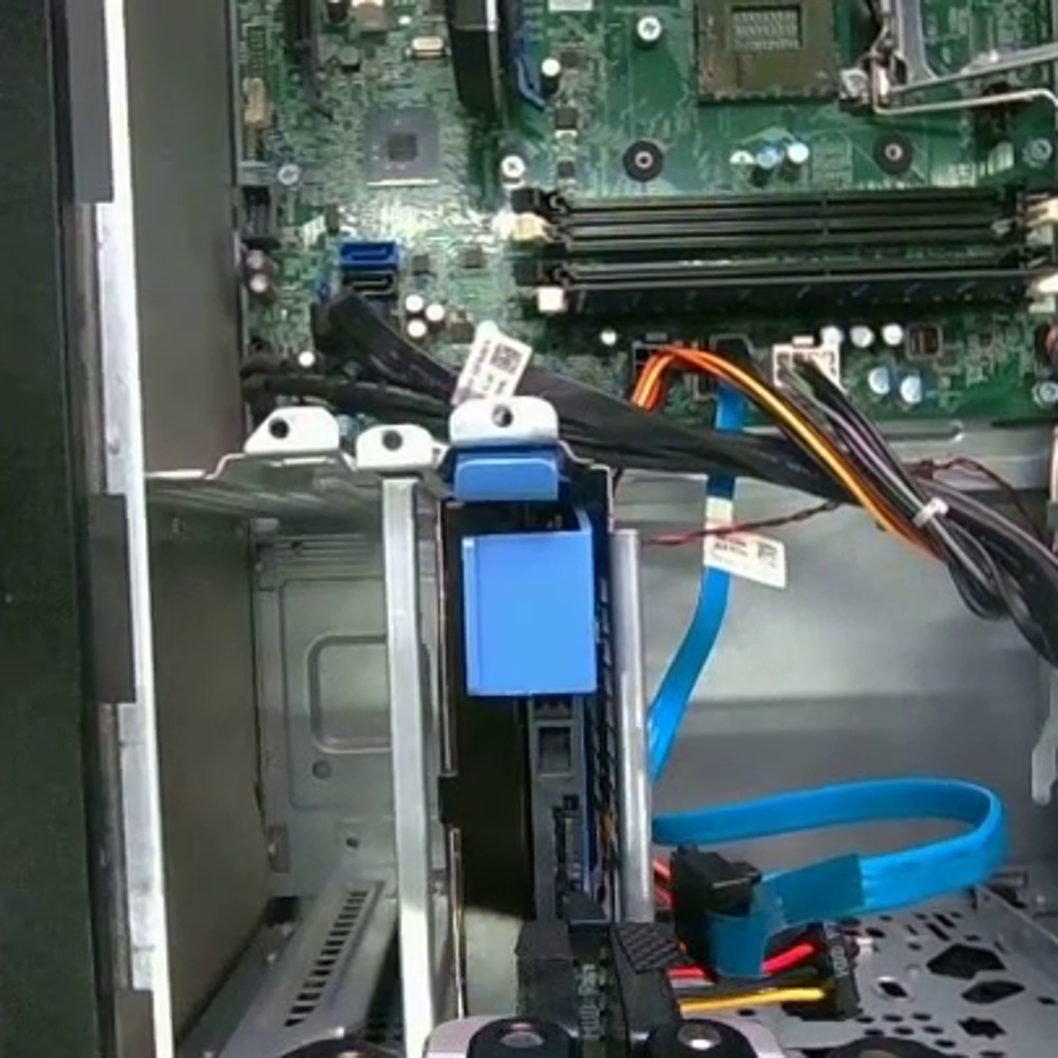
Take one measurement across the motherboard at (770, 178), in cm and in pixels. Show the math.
True size ~ 24.4 cm
Endpoints: (241, 178), (1056, 178)
Apparent size = 1056 - 241 = 815 px
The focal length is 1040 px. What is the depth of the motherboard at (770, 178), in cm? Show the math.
Distance = focal length * true size / apparent size = 1040 * 24.4 / 815 = 31.1 cm
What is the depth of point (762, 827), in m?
0.215
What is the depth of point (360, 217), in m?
0.307
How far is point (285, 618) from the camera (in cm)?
32.3
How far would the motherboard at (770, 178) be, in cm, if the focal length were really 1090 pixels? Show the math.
Distance = focal length * true size / apparent size = 1090 * 24.4 / 815 = 32.6 cm
